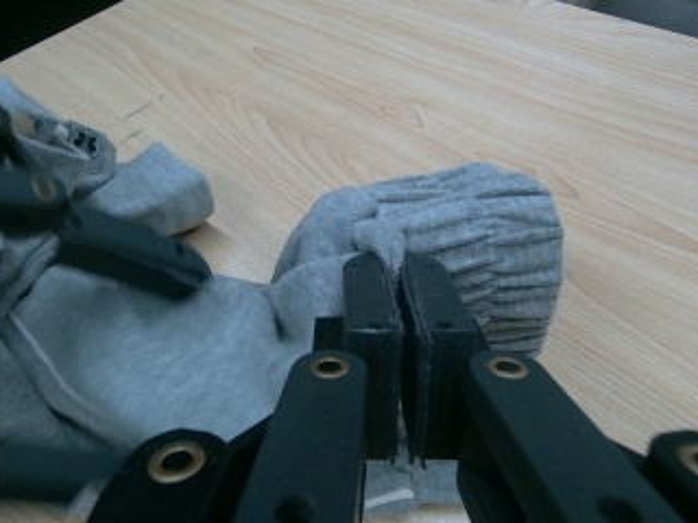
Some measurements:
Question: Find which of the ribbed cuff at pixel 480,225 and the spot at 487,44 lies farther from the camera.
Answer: The spot at 487,44

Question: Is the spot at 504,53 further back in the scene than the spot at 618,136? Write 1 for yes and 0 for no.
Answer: 1

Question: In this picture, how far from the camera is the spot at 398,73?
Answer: 32.7 cm

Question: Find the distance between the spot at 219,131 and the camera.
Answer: 30.3 cm

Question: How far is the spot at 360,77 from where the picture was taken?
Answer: 32.6 cm

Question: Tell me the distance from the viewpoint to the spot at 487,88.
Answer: 31.0 cm

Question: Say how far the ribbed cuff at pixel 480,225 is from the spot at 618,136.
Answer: 21.7 cm

